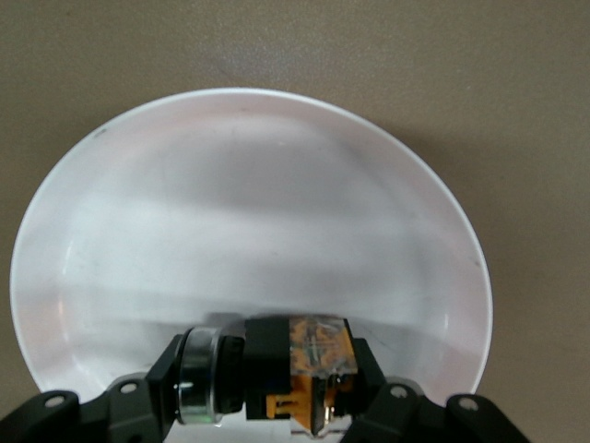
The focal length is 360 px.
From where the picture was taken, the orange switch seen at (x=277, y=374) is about 123 mm away.
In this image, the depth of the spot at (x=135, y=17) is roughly 126 mm.
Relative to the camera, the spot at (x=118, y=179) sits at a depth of 132 mm.
